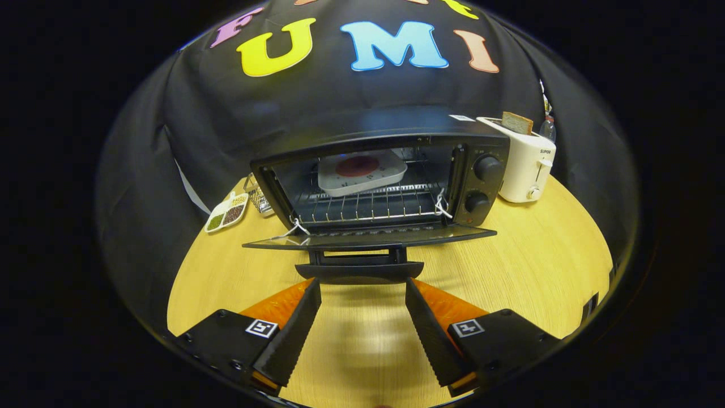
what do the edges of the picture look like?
they're dark and black, with the view curved like a fisheye lens.
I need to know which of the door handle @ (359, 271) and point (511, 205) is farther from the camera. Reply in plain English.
Comparing the door handle @ (359, 271) with point (511, 205), the object at greater depth is point (511, 205).
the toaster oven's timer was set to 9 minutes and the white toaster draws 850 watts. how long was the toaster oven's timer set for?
it was set for 9 minutes.
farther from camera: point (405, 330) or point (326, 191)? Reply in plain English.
Of the pair point (405, 330) and point (326, 191), the one farther out is point (326, 191).
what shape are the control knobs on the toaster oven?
round
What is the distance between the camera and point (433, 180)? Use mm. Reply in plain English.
In this image, the depth of point (433, 180) is roughly 282 mm.
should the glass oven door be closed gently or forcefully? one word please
gently
